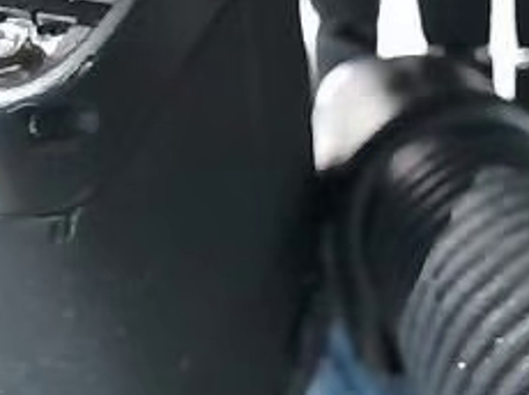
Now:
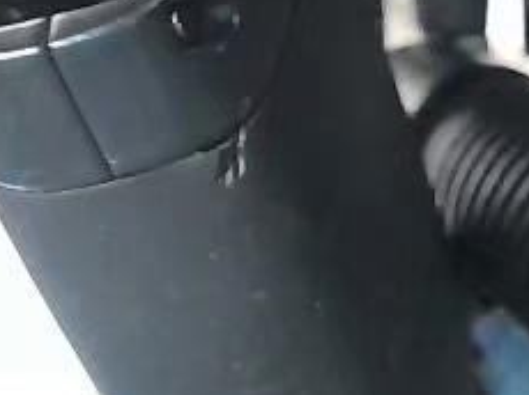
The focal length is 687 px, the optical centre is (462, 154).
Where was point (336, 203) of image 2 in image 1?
moved
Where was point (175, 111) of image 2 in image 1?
moved
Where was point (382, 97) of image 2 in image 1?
moved
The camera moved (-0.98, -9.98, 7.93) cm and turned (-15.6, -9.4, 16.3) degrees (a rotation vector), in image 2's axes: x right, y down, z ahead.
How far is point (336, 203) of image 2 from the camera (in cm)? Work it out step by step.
Same point in image 1: it moved, so can't triangulate
Depth ~ 6.7 cm
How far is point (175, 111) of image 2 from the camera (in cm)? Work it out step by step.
Same point in image 1: it moved, so can't triangulate
Depth ~ 5.7 cm
